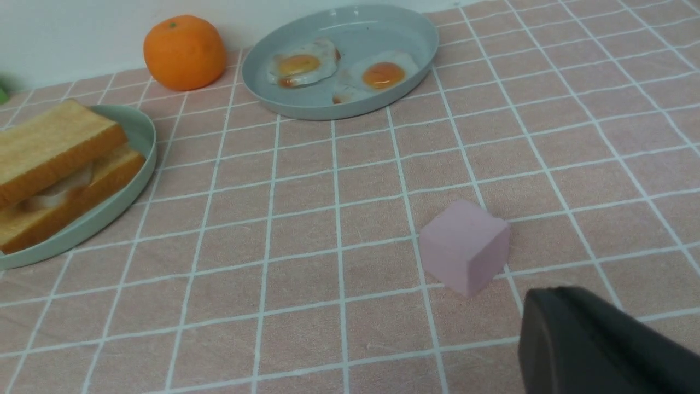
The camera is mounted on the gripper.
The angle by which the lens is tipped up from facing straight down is 48 degrees.
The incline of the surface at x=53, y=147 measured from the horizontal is 6 degrees.
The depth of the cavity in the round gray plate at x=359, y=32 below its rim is 0.016 m.
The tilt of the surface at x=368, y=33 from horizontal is 7 degrees.
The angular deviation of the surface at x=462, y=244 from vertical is 87 degrees.
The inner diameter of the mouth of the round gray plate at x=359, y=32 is 0.178 m.
